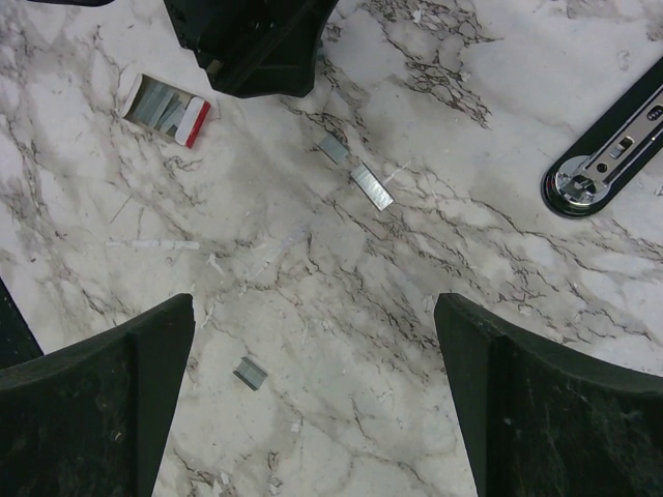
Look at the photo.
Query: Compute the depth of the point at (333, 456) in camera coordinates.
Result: I'd say 0.267 m.
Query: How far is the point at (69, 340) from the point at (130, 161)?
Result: Best guess: 0.158 m.
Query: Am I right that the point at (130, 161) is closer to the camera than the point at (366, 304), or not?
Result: No.
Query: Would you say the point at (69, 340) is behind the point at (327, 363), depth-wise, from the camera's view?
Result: Yes.
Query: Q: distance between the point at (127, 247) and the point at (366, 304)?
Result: roughly 0.200 m
